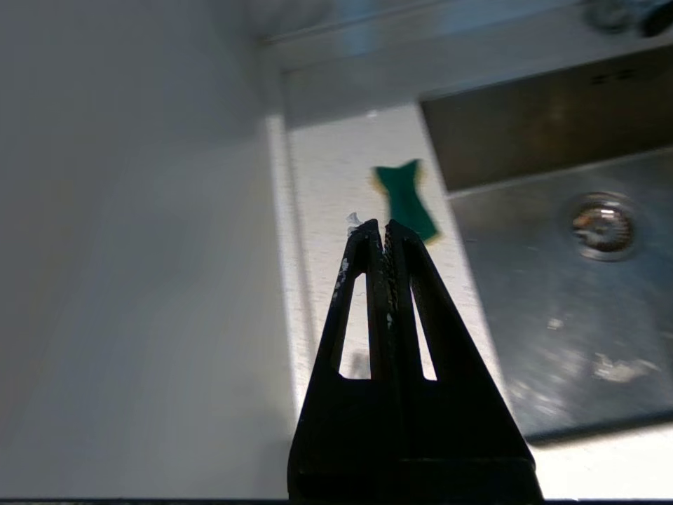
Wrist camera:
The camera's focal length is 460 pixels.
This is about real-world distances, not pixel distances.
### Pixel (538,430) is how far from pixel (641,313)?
It's about 20.6 centimeters.

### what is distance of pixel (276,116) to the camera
That's 56.2 centimeters.

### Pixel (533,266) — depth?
Close to 60.4 centimeters.

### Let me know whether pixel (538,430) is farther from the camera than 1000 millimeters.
nope

